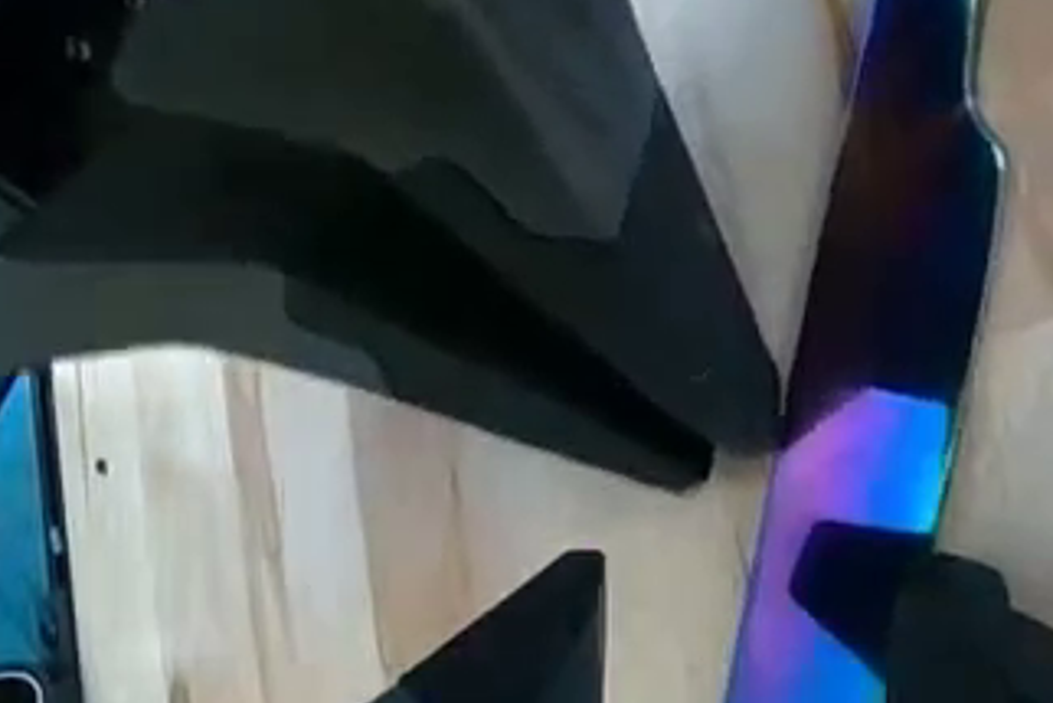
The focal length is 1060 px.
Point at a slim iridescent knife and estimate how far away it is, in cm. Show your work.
Position in the image: (887, 338)
Opposite edges: (789, 404), (952, 437)
Apparent size = sqrt((952 - 789)^2 + (437 - 404)^2) = 166 px
True size: about 1.7 cm
Depth = focal length * true size / apparent size = 1060 * 1.7 / 166 = 10.9 cm
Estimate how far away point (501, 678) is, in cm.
7.4
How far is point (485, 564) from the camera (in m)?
0.138
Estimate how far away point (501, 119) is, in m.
0.085
